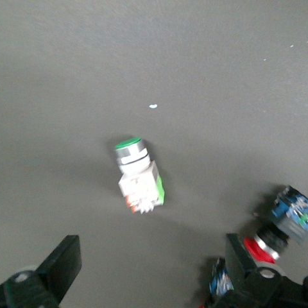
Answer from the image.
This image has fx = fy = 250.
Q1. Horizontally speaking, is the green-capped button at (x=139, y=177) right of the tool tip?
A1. no

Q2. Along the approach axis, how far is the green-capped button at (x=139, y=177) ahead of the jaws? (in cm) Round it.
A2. 5

